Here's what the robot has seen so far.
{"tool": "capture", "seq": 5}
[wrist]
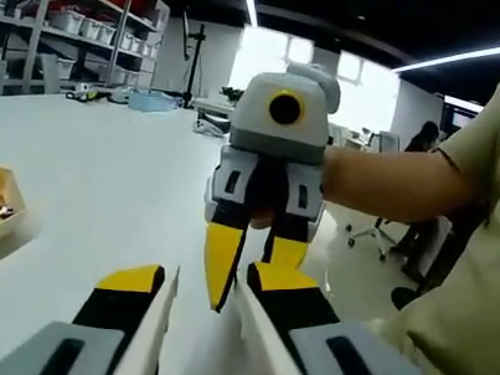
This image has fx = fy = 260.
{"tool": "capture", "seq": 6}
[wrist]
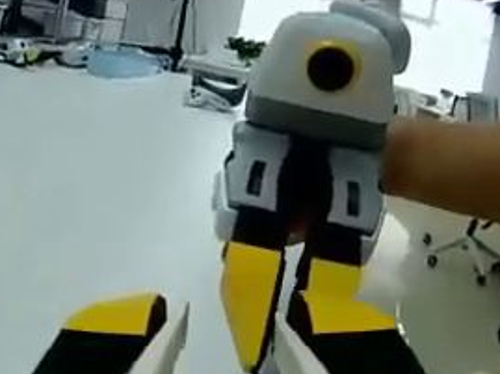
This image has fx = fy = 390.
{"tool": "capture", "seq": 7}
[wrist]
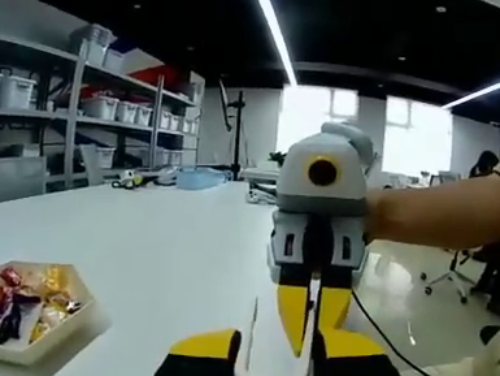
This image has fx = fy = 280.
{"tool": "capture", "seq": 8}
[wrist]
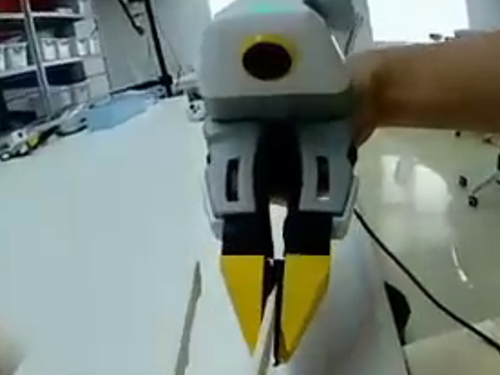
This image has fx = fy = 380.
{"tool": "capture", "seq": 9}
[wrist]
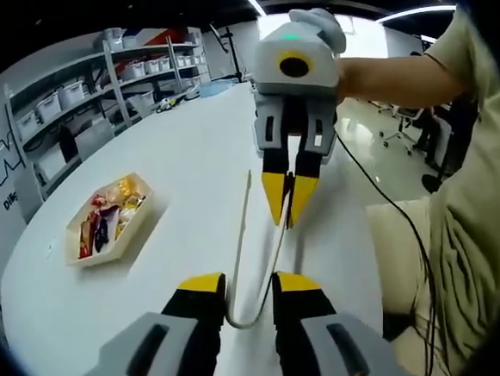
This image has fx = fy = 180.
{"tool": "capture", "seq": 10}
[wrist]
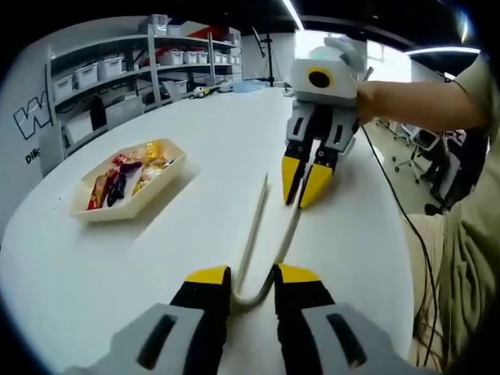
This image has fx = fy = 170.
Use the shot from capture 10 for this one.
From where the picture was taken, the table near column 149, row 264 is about 5.0 inches away.
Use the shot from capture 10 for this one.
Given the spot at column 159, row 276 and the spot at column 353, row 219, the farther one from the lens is the spot at column 353, row 219.
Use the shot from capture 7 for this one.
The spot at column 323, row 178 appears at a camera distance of 8.2 inches.
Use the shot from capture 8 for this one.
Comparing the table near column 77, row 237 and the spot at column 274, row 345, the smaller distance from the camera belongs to the spot at column 274, row 345.
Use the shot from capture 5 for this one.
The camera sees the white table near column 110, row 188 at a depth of 15.4 inches.
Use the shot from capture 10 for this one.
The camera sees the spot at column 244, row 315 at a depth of 3.7 inches.
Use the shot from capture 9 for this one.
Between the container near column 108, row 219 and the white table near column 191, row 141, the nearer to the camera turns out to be the container.
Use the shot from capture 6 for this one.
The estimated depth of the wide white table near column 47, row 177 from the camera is 16.7 inches.
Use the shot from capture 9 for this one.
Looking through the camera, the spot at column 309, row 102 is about 6.2 inches away.
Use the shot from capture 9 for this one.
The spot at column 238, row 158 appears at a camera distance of 13.3 inches.
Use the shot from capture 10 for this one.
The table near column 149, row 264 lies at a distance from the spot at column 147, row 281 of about 0.7 inches.
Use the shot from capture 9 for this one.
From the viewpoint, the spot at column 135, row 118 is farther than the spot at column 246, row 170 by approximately 70.6 inches.
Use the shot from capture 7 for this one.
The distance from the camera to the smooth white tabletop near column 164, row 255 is 19.0 inches.
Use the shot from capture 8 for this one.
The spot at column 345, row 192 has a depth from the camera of 7.1 inches.
